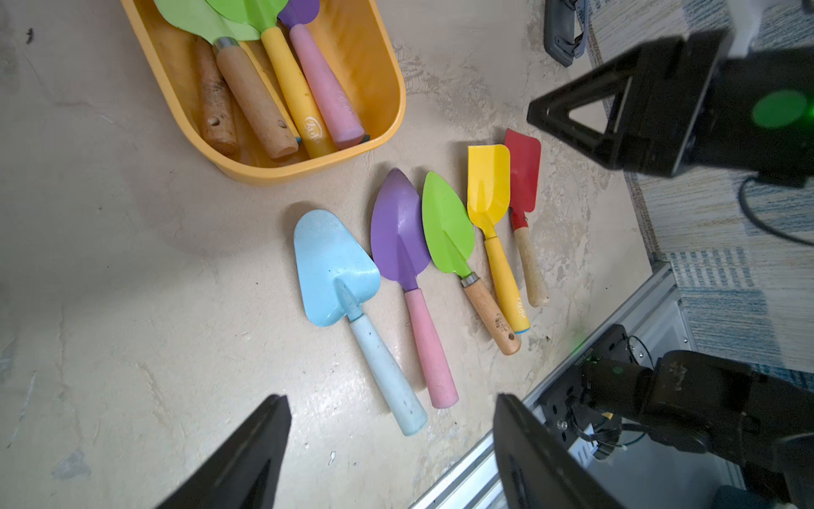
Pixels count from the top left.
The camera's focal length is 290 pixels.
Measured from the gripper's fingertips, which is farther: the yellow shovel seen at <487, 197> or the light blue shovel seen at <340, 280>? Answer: yellow shovel
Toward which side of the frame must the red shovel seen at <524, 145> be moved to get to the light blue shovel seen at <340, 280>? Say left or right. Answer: left
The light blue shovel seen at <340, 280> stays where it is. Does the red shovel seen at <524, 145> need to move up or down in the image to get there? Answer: down
